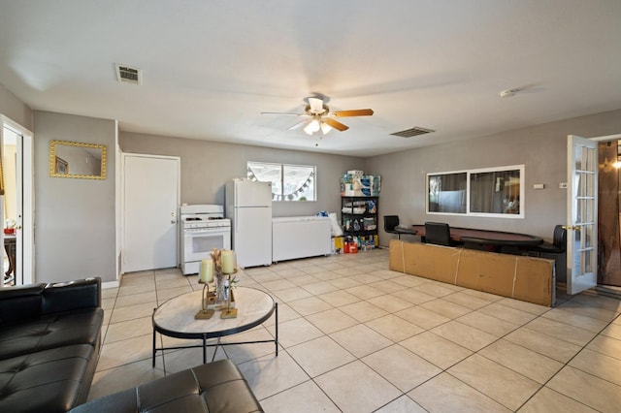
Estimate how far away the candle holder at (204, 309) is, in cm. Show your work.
Endpoints: (208, 282), (198, 320)
True span ~ 29.8 cm
Span in the image = sqrt((208 - 198)**2 + (320 - 282)**2) = 39 px
Focal length ~ 270 px
Depth = focal length * true span / span in the image = 270 * 29.8 / 39 = 206.3 cm
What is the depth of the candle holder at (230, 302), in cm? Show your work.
Endpoints: (229, 273), (228, 318)
True span ~ 35.0 cm
Span in the image = sqrt((229 - 228)**2 + (318 - 273)**2) = 45 px
Depth = focal length * true span / span in the image = 270 * 35.0 / 45 = 210.0 cm
